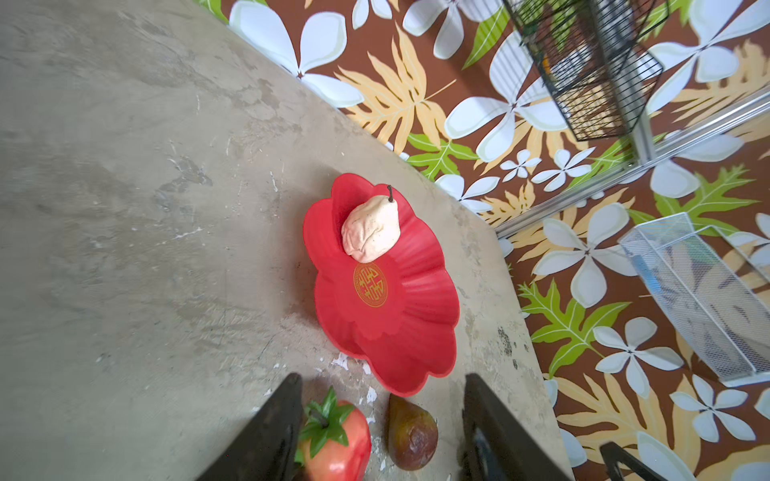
<question>If the red fruit bowl seen at (386, 303) were slid to the beige pear, which way would it move in the image, down or up? Return JSON.</question>
<answer>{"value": "up"}</answer>
<question>Would a rightward motion of the gripper carry it away from the beige pear? Return JSON.</question>
<answer>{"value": true}</answer>
